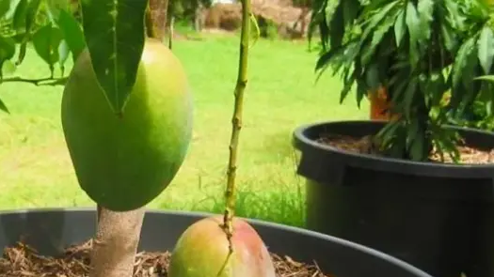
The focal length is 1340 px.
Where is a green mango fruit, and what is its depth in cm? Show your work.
Pixel: (132, 134)
Edge pixels: (102, 206), (158, 40)
Apparent size = sqrt((158 - 102)^2 + (206 - 40)^2) = 175 px
True size ≈ 12.5 cm
Depth = focal length * true size / apparent size = 1340 * 12.5 / 175 = 95.7 cm
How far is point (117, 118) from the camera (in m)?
0.944
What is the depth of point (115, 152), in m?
0.950
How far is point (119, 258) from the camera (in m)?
1.300
